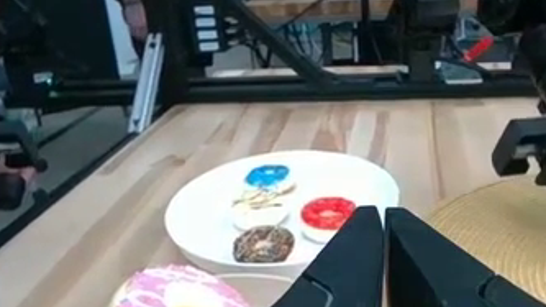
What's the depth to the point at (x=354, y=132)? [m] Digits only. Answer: 0.645
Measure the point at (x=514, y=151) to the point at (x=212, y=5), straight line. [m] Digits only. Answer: 0.550
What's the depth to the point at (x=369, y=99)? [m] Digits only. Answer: 0.757
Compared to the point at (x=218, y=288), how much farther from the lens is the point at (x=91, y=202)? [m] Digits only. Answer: 0.224
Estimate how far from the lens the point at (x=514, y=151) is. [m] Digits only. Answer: 0.383
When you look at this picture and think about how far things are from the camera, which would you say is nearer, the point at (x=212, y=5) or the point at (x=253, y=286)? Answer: point at (x=253, y=286)
